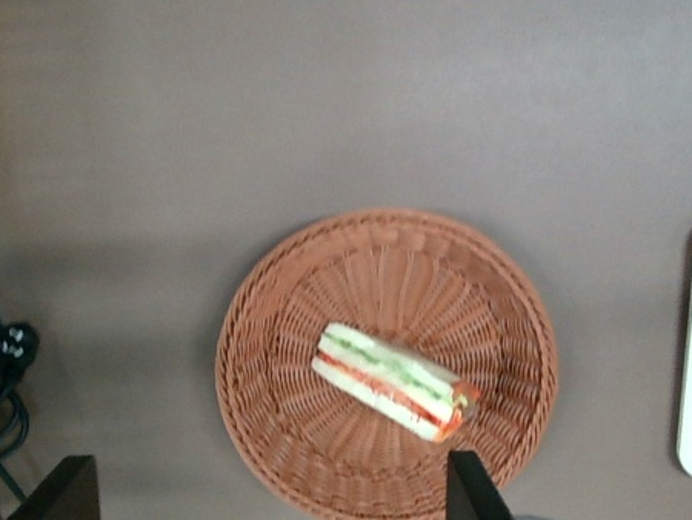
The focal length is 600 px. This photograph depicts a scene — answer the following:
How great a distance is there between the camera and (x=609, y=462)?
588 millimetres

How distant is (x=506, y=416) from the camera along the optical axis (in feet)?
1.797

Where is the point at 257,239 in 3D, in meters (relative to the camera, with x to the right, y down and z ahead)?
(-0.081, -0.019, 0.548)

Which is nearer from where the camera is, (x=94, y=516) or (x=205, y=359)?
(x=94, y=516)

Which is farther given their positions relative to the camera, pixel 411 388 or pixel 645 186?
pixel 645 186

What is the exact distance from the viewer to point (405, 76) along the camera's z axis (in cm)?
51.9

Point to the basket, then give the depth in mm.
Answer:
(299, 286), 541 mm

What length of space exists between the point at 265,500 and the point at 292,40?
0.442m

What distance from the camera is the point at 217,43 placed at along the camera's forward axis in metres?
0.516

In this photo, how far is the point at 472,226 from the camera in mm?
544

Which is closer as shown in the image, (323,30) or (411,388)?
(411,388)

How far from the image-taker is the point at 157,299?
0.560m

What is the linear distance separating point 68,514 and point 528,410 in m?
0.467

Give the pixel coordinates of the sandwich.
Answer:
(395, 382)

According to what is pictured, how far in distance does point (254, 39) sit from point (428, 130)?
0.170 meters

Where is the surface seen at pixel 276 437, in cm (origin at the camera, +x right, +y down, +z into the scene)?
(-6.5, 16.5, 55.4)

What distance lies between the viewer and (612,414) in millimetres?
578

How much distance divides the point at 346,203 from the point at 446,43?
0.534 ft

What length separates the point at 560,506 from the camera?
598mm
